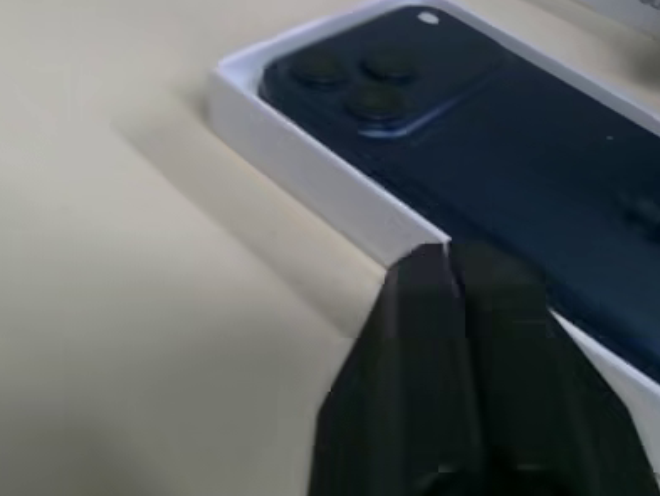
<question>If I'm looking through this camera, how far away is the spot at pixel x=118, y=306 (centimetres)? Round it. Use a full sentence.</question>
<answer>The spot at pixel x=118, y=306 sits 13 cm from the camera.</answer>
<question>distance the spot at pixel x=466, y=377 and the spot at pixel x=335, y=274
Give it in centimetres. Round it. Use a full sentence.</question>
<answer>As the crow flies, the spot at pixel x=466, y=377 to the spot at pixel x=335, y=274 is 9 cm.</answer>
<question>Depth to the spot at pixel x=81, y=296, please. Give it in centimetres. Round it. Use a full sentence.</question>
<answer>The spot at pixel x=81, y=296 lies at roughly 13 cm from the camera.</answer>
<question>What's the distance to the spot at pixel x=335, y=274 from the camera position (centimetres)? Round it. Use a full sentence.</question>
<answer>From the viewpoint of this photo, the spot at pixel x=335, y=274 is 15 cm away.</answer>
<question>Would the spot at pixel x=98, y=305 be more than 7.1 cm from the camera in this shot?</question>
<answer>yes</answer>
<question>Find the distance between the spot at pixel x=148, y=411 and the camera. Give it in centimetres. Round it. Use a full sentence.</question>
<answer>The spot at pixel x=148, y=411 lies at roughly 12 cm from the camera.</answer>
